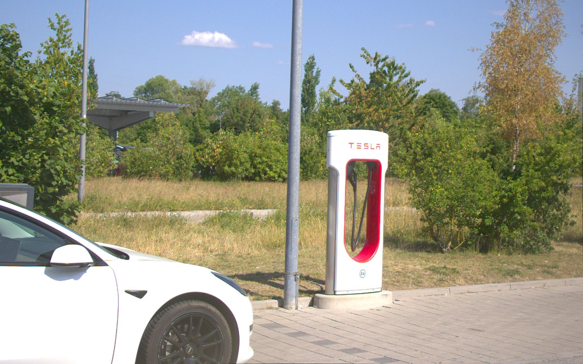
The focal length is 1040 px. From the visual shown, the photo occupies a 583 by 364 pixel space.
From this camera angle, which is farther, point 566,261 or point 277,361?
point 566,261

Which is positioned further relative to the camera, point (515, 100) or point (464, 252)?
point (515, 100)

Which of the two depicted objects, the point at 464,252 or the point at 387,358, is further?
the point at 464,252

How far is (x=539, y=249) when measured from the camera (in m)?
15.6

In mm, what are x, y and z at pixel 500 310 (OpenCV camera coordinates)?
(2258, 1405, 11121)

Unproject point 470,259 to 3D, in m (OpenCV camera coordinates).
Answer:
(2.54, 1.13, 14.62)

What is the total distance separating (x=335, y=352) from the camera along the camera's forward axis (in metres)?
8.66

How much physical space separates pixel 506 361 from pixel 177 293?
306 centimetres

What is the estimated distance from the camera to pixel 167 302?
6.66 m

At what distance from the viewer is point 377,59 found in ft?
137

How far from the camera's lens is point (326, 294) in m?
11.2

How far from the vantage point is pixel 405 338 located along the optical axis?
30.5 feet

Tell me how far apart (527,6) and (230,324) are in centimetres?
3484

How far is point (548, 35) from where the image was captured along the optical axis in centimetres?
3543

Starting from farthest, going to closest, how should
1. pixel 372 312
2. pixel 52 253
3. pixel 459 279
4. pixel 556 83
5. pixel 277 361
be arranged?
pixel 556 83
pixel 459 279
pixel 372 312
pixel 277 361
pixel 52 253

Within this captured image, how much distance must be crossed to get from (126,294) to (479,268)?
25.7 ft

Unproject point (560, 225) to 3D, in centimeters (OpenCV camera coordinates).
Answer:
(410, 71, 1576)

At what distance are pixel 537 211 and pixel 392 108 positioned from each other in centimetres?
2753

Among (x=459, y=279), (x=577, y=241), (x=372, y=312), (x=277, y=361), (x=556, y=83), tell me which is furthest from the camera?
(x=556, y=83)

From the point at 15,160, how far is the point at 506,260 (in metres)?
7.25

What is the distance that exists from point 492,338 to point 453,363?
1262 millimetres

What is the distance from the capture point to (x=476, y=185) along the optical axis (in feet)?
48.2

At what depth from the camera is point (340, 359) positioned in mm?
8389
